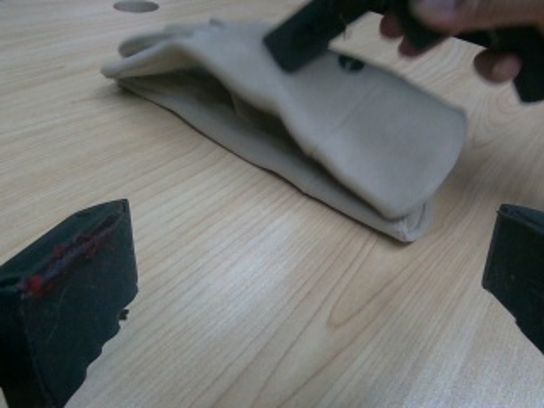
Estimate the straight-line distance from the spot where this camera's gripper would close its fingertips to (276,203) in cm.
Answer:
8.5

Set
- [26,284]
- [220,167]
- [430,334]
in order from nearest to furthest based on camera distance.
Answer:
[26,284] → [430,334] → [220,167]

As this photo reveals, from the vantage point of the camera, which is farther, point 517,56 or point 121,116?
point 121,116

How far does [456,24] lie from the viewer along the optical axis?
16.4cm

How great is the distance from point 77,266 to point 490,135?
294mm

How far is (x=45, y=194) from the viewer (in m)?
0.19

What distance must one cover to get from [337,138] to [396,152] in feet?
0.10

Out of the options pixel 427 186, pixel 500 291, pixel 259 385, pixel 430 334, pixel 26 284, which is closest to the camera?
pixel 26 284

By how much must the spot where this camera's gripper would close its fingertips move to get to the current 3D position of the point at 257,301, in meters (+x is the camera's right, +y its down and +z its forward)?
(-0.017, 0.033, 0.038)

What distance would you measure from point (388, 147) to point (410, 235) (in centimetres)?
4.7

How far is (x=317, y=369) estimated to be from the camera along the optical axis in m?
0.13

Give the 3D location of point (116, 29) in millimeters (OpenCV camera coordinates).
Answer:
(-154, -173, 366)

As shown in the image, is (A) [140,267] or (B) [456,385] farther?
(A) [140,267]

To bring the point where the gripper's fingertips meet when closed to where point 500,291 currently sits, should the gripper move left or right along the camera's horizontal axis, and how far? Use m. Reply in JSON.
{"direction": "right", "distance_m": 0.042}

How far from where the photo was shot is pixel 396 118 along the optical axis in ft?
0.63

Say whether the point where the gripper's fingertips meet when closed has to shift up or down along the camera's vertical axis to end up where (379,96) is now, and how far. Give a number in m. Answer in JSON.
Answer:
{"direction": "up", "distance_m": 0.066}

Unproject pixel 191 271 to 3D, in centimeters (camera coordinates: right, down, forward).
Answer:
(-3.5, 2.9, 16.0)

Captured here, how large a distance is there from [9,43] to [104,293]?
348mm

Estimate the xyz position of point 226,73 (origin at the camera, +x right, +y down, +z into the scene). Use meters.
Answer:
(-0.025, -0.073, 0.206)

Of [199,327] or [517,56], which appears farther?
[517,56]

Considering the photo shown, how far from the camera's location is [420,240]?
18.6cm

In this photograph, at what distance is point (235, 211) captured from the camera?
190 millimetres

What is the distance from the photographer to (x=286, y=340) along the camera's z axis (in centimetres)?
14.0

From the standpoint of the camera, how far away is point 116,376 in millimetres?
125

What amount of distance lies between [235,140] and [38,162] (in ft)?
0.36

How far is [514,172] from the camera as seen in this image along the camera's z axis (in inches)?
9.42
